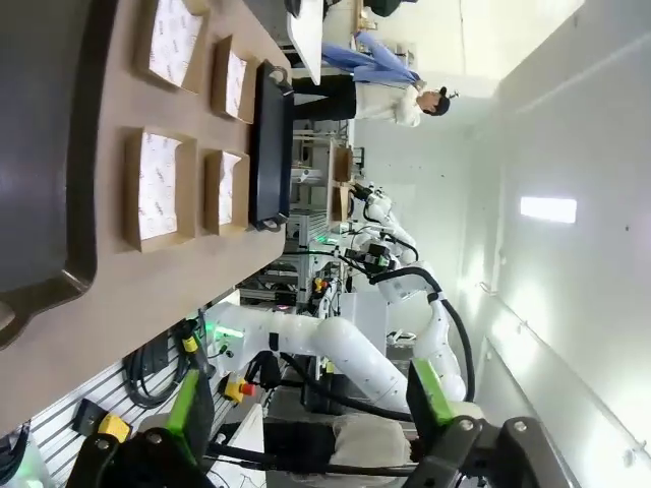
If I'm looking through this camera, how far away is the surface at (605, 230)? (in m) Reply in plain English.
From the viewpoint of this photo, the surface at (605, 230) is 1.939 m away.
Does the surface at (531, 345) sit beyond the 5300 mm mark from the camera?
nope
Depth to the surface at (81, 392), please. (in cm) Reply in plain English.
The z-distance from the camera to the surface at (81, 392) is 47.3 cm.
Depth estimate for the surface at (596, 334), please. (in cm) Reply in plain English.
Measured from the camera, the surface at (596, 334) is 194.0 cm away.
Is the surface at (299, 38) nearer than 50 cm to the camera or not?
nope
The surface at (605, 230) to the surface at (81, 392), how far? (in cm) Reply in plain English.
The 3D distance between the surface at (605, 230) and the surface at (81, 392) comes to 274.4 cm.
